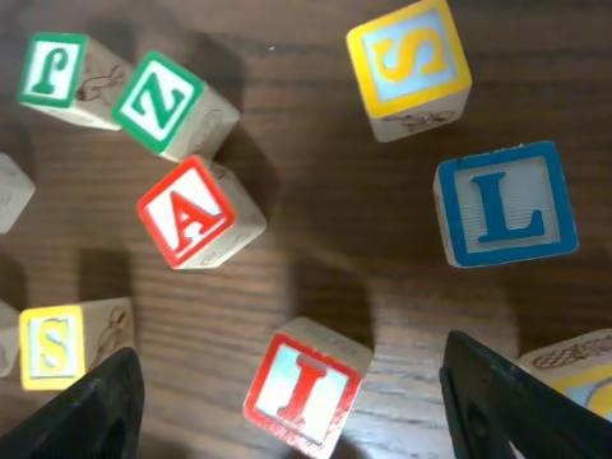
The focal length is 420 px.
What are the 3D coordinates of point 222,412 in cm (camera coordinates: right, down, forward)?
(-3.3, 7.2, 16.1)

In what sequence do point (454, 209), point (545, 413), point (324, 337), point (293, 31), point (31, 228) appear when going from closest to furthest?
1. point (545, 413)
2. point (454, 209)
3. point (324, 337)
4. point (293, 31)
5. point (31, 228)

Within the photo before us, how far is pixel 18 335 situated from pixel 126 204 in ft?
0.269

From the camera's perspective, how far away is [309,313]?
156 millimetres

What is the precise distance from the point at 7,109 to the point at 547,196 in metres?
0.242

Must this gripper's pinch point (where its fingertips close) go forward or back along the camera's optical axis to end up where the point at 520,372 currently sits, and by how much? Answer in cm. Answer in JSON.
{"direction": "back", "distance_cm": 2.0}

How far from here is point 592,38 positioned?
5.45 inches

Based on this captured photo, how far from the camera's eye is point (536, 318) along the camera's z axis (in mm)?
137

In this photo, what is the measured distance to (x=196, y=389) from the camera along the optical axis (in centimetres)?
16.5

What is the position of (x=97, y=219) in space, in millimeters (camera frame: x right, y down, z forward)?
(-95, -4, 183)

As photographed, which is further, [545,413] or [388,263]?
[388,263]

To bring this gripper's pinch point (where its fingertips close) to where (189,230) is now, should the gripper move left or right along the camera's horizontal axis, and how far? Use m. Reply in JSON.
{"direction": "left", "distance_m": 0.033}

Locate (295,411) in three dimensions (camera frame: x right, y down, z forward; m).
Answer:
(-0.003, 0.054, 0.124)

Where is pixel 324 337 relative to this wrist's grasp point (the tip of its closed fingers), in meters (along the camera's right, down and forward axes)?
(0.012, 0.001, 0.043)

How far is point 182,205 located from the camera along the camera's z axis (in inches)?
5.44

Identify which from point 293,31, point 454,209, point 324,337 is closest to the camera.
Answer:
point 454,209

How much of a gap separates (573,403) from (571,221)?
0.194ft

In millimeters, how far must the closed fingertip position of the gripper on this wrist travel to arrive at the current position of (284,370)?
32

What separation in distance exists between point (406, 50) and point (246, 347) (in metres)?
0.118

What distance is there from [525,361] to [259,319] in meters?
0.091

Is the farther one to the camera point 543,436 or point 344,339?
point 344,339

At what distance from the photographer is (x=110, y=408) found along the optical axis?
0.078 metres

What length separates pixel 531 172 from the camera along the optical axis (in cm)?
11.3

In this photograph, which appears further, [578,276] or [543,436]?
[578,276]

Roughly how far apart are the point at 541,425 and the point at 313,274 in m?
0.099

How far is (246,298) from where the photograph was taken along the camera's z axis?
6.38 inches

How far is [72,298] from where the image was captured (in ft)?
0.603
